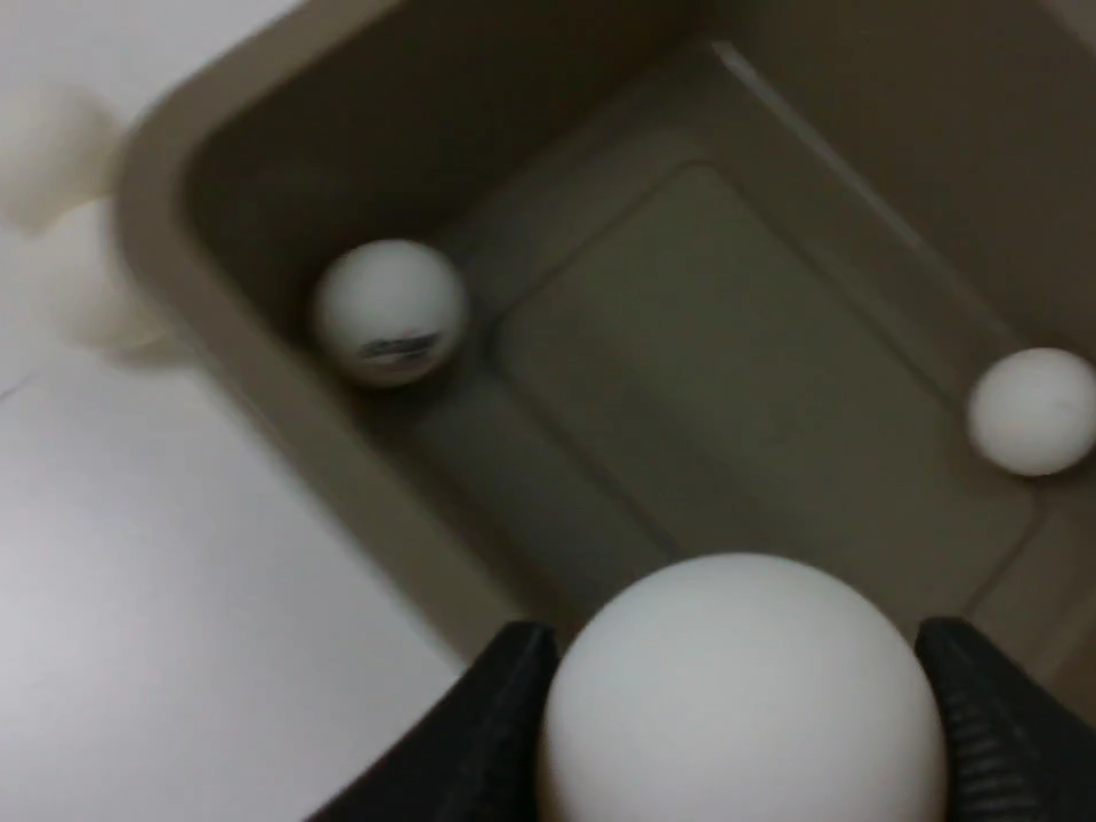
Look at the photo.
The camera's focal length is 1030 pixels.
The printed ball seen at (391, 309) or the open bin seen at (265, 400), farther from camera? the printed ball
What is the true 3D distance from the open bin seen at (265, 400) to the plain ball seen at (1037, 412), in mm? 217 millimeters
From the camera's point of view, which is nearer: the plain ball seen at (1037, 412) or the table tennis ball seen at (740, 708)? the table tennis ball
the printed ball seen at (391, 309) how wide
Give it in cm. 4.1 centimeters
